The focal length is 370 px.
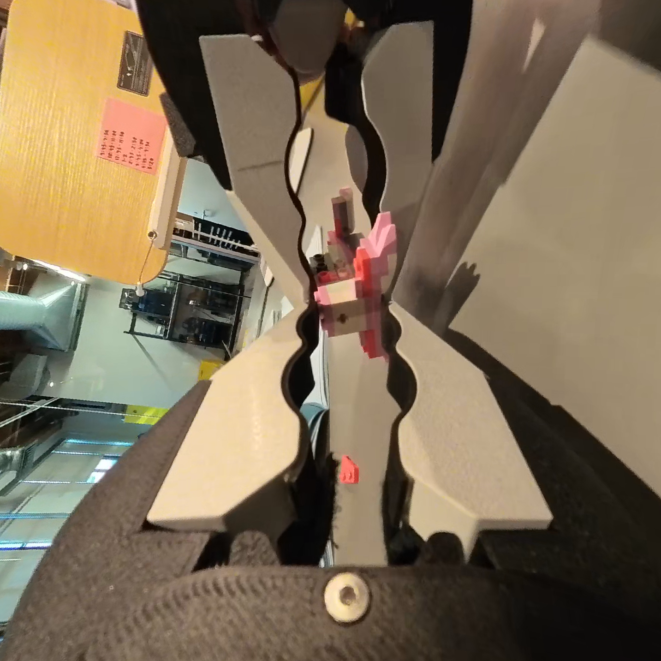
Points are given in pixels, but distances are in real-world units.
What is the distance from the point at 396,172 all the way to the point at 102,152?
1.770 feet

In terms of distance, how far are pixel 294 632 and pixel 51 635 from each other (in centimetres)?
3.3

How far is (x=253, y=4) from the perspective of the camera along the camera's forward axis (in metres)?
0.113

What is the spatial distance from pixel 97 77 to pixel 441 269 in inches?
22.62

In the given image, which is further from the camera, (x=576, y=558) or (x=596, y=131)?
(x=596, y=131)

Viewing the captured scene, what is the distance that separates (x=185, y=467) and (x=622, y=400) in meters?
0.101

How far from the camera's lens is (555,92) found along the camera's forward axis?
12.9 cm

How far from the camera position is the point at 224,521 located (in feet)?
0.207

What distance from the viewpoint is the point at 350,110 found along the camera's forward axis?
0.441ft

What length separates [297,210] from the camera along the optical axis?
0.443ft

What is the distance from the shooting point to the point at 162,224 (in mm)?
521

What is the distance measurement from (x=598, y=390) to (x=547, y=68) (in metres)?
0.119

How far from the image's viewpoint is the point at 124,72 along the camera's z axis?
0.515 meters

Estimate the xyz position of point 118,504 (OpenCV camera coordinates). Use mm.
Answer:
(-37, 31, 67)

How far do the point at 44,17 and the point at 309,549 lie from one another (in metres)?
0.686

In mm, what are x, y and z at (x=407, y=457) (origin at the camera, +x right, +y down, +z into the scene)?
(16, 26, 73)

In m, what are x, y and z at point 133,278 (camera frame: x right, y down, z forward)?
(-0.274, -0.071, 0.545)

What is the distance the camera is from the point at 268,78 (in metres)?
0.115

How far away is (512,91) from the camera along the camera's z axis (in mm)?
150
